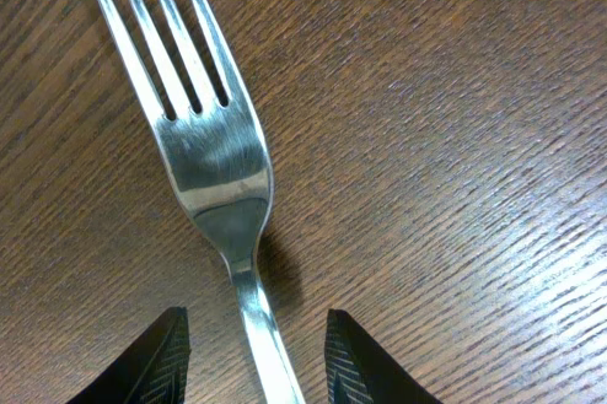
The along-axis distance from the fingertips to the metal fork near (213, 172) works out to 2.3 cm.
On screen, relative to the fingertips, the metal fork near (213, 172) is higher.
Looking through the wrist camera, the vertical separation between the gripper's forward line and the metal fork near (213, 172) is 3.0 cm up.
